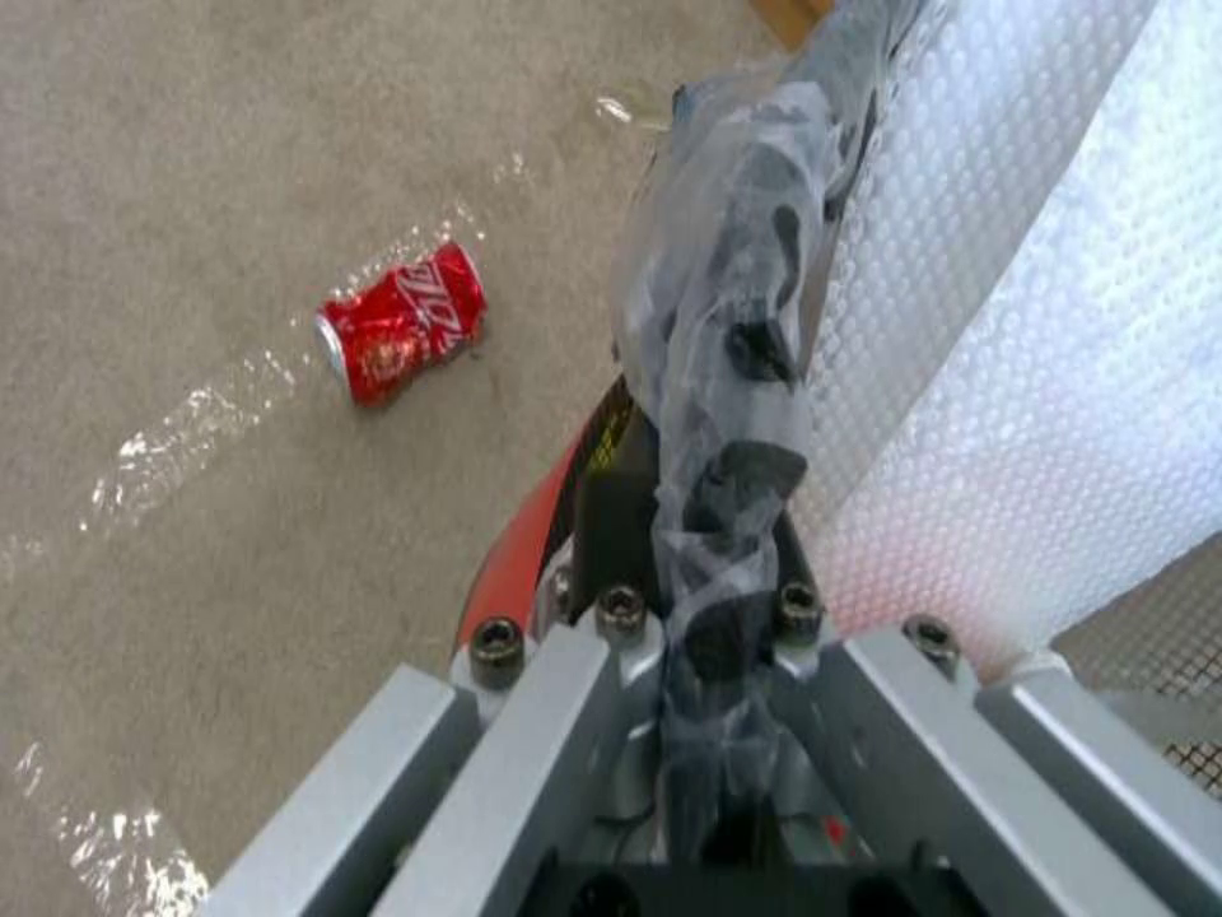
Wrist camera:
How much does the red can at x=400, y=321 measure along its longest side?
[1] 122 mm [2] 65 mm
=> 1
